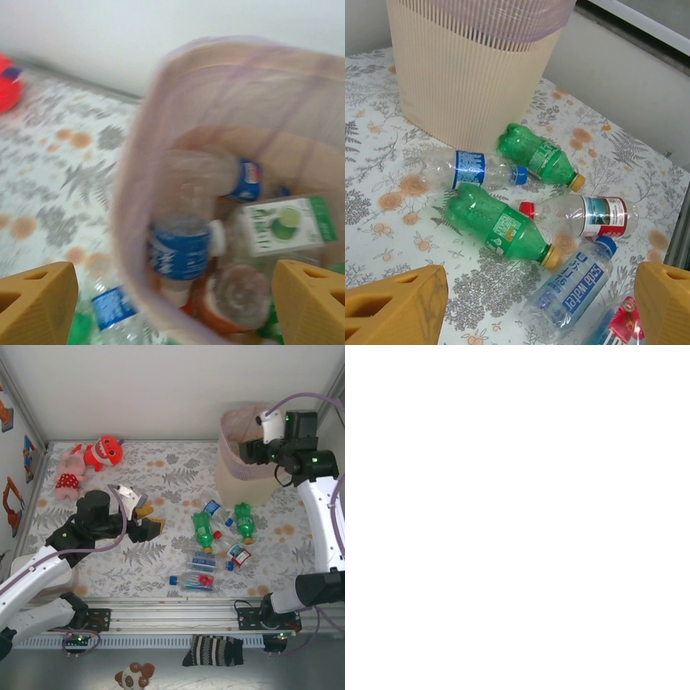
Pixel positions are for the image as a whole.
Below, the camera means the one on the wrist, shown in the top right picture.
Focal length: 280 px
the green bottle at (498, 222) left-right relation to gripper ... Left
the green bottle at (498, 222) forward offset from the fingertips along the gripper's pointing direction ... 21.8 centimeters
